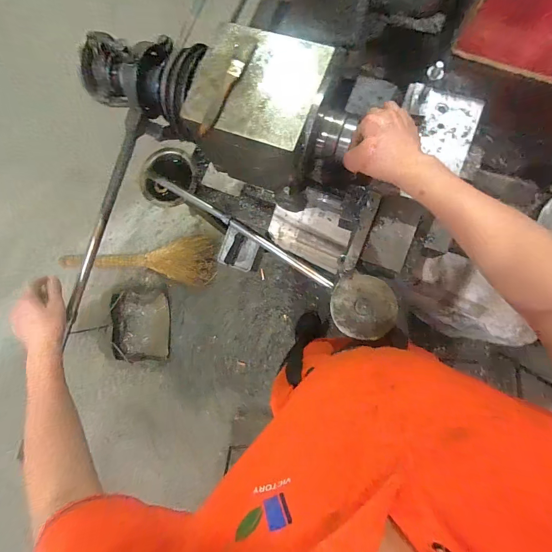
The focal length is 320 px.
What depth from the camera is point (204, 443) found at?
1.402 metres

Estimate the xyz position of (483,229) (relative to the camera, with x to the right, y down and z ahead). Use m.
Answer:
(0.205, -0.049, 0.328)

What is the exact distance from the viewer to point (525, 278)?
1.006 ft

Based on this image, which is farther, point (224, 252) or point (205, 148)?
point (224, 252)

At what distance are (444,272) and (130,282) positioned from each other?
1.322m

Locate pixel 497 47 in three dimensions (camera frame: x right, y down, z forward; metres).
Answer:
(0.328, -0.344, 0.477)

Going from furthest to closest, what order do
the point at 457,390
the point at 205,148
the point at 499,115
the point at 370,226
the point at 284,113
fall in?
1. the point at 499,115
2. the point at 205,148
3. the point at 370,226
4. the point at 284,113
5. the point at 457,390

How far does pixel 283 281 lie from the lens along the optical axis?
4.682 ft

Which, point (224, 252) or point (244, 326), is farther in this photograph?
point (244, 326)

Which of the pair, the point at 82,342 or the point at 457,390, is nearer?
the point at 457,390

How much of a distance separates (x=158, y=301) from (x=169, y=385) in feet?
1.249

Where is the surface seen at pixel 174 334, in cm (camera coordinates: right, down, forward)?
(-47.1, 26.2, 145.6)

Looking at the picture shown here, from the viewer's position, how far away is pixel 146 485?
1369 mm

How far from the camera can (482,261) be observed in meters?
0.337

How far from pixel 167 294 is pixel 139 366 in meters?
0.352

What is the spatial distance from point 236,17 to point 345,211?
1.489ft

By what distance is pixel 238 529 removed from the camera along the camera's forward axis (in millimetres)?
237

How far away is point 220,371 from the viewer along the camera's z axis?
4.725 feet

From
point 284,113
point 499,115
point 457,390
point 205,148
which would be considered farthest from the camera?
point 499,115

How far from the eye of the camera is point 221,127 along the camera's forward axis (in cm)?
42.2

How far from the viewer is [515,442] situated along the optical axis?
235 mm

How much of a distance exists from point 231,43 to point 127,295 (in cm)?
129.2

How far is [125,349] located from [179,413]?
379 mm
